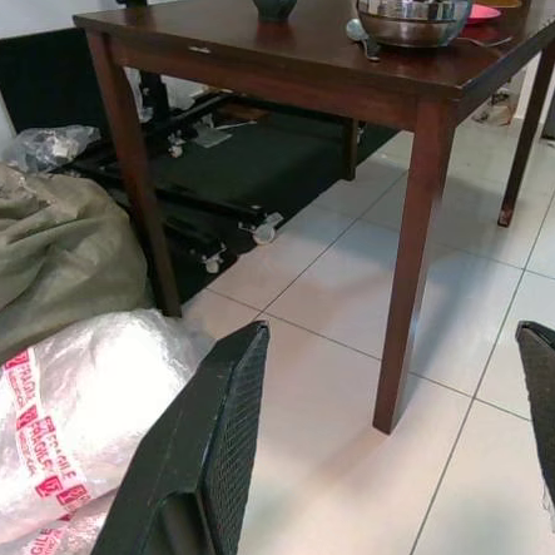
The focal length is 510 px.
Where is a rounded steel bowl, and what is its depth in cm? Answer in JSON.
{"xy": [412, 15], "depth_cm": 66.6}
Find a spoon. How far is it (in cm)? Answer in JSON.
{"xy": [356, 31], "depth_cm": 76.4}
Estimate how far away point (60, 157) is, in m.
1.499
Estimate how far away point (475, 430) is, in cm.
99.6
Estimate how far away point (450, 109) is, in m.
0.618
